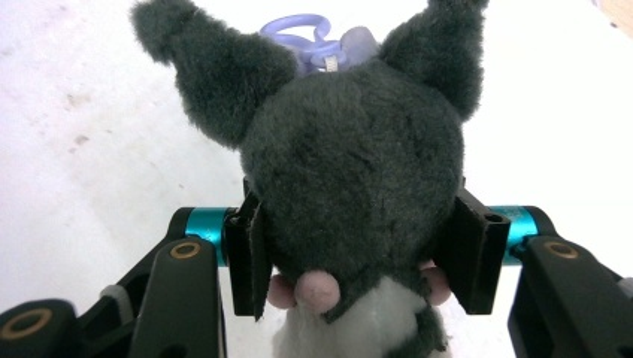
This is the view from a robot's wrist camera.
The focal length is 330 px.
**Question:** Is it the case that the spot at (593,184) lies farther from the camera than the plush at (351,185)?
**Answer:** Yes

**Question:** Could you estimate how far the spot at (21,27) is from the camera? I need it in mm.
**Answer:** 250

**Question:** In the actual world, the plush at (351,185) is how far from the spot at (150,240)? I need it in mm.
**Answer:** 205

